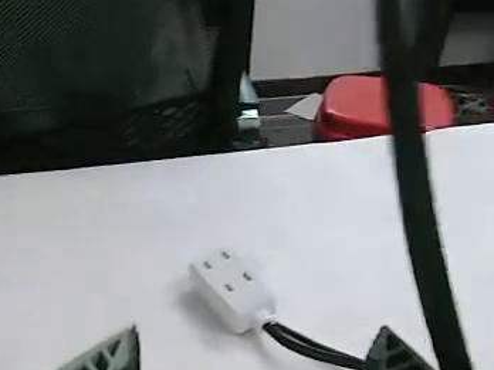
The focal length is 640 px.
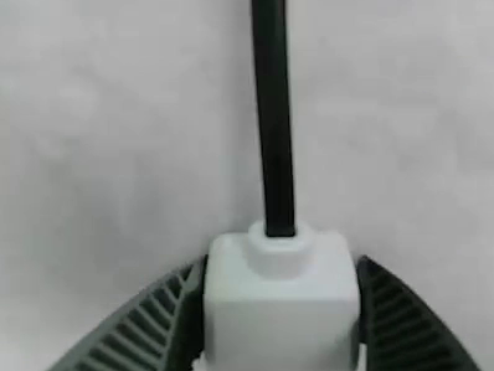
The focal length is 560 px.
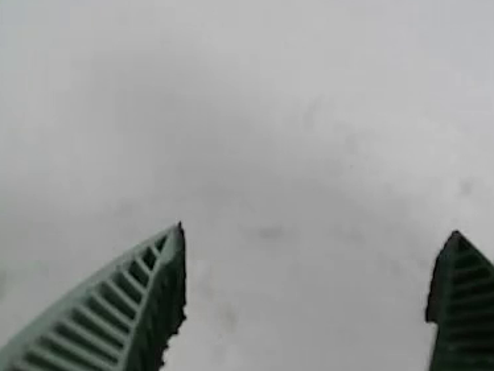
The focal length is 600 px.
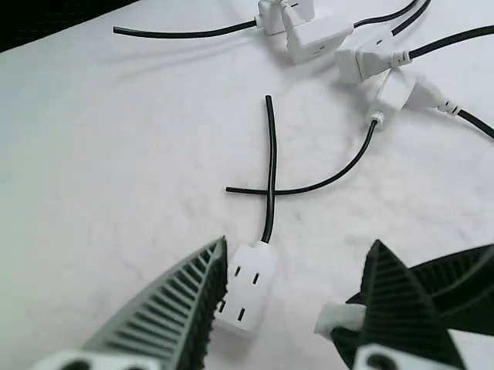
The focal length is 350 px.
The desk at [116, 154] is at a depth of 0.288 m.
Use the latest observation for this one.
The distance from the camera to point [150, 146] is 0.288 m.
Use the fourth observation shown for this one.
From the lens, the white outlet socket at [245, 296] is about 0.211 m away.
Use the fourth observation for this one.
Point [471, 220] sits 0.223 m from the camera.
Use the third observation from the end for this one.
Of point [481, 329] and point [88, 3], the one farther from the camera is point [481, 329].
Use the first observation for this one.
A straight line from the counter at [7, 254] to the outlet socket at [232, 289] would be 0.149 m long.
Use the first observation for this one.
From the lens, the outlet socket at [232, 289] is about 0.340 m away.
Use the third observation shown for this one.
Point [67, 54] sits 0.257 m from the camera.
